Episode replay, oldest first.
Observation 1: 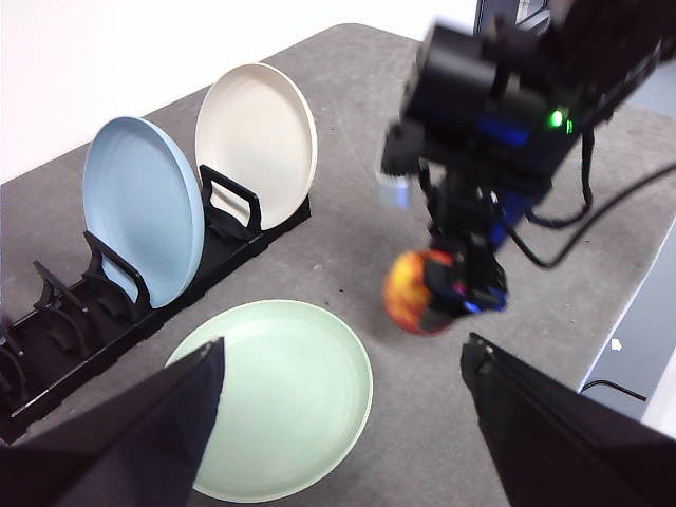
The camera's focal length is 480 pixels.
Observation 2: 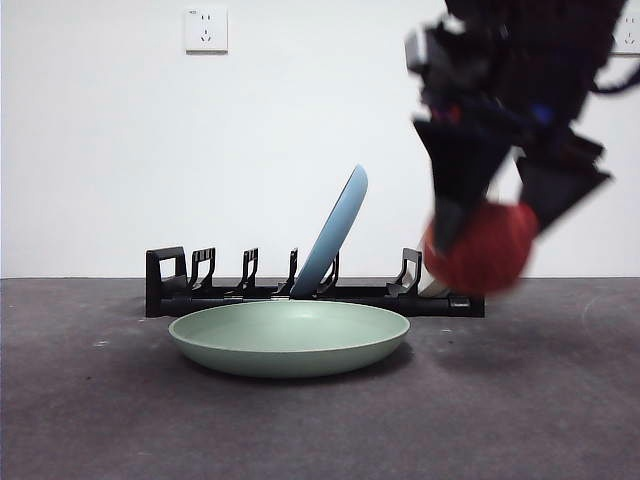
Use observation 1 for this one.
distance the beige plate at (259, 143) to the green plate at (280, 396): 0.316m
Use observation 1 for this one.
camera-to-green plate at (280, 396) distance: 0.455m
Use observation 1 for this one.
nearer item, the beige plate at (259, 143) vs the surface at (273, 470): the surface at (273, 470)
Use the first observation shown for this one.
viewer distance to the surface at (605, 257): 0.571m
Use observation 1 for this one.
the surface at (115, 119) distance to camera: 0.494m
